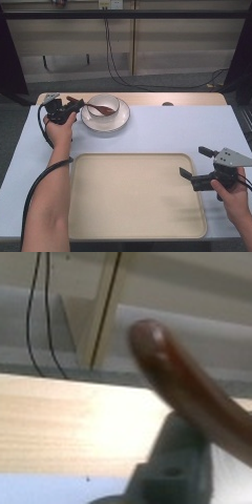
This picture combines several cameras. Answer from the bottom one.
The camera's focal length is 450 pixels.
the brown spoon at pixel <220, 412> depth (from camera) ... 0.3 feet
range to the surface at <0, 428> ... 0.8 feet
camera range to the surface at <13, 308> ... 5.4 feet
